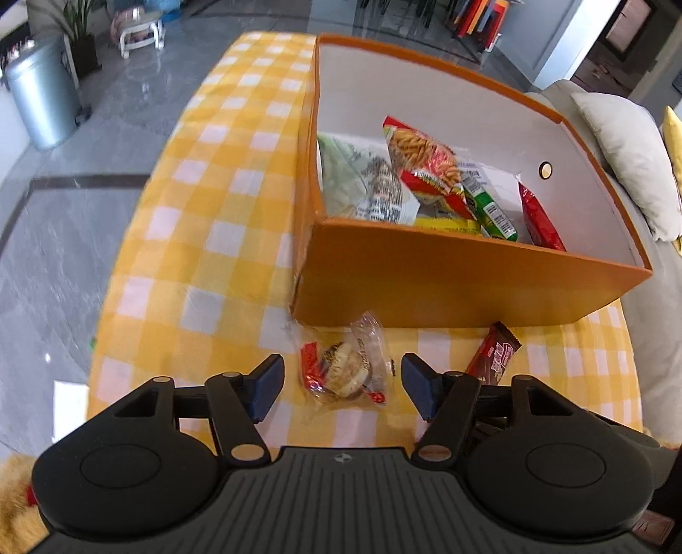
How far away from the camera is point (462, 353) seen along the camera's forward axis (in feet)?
0.760

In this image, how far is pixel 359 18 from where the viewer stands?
1.725m

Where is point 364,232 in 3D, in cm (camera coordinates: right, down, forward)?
(0.8, -2.0, 12.2)

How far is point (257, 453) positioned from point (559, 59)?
2.570 meters

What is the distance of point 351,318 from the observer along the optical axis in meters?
0.206

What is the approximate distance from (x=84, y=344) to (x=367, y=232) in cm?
69.7

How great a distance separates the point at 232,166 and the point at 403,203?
6.53 inches

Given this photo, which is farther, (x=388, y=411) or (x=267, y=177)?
(x=267, y=177)

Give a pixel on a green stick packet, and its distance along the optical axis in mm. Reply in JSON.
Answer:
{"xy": [489, 209], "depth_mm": 248}

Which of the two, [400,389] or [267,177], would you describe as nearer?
[400,389]

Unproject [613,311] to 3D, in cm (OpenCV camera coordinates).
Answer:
(35.2, 3.5, 30.1)

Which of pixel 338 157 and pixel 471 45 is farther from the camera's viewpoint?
pixel 471 45

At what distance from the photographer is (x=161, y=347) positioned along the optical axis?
0.184 meters

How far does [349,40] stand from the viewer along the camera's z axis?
21.4 cm

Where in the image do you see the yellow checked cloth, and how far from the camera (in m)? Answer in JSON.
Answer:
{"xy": [222, 238], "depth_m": 0.230}

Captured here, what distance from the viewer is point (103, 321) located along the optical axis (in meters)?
0.184

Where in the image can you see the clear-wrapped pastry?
(345, 373)

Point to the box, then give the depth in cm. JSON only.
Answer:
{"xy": [448, 277], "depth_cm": 15.8}

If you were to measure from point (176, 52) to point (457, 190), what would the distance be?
1623 millimetres

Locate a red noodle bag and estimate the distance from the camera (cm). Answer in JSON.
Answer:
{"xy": [426, 166], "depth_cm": 22.8}

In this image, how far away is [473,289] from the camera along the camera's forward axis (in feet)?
0.567

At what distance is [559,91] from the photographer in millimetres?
625
